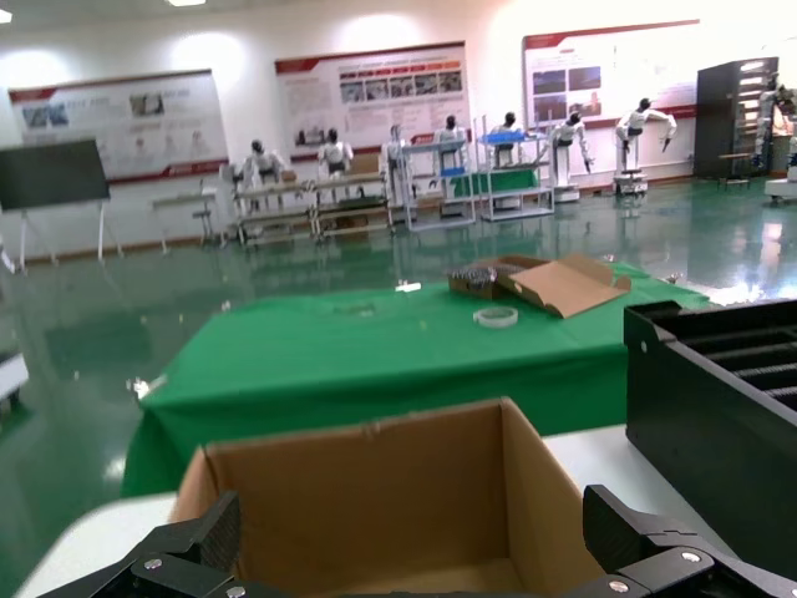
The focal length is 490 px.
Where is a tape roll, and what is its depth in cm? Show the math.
Position in the image: (493, 317)
Endpoints: (473, 318), (517, 318)
Span in the image = 517 - 473 = 44 px
True span: about 9.4 cm
Depth = focal length * true span / span in the image = 490 * 9.4 / 44 = 104.7 cm
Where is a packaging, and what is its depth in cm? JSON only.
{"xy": [450, 498], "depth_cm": 40.2}
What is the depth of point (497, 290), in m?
1.210
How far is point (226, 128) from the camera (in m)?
6.748
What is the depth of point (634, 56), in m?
6.736
